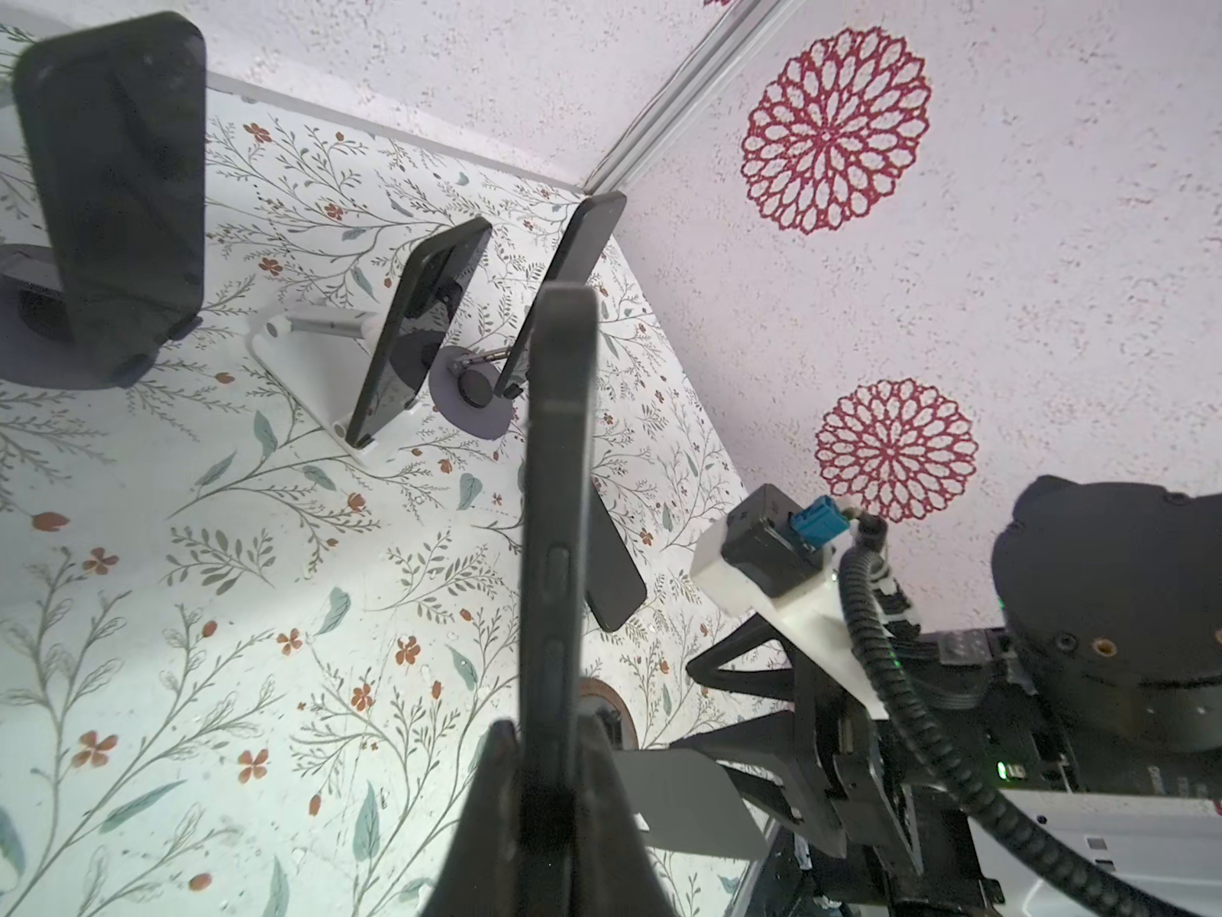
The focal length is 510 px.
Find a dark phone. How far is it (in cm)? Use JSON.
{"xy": [111, 87], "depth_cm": 16.4}
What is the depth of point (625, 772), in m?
0.291
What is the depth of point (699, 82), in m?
0.694
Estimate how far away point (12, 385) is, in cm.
24.6
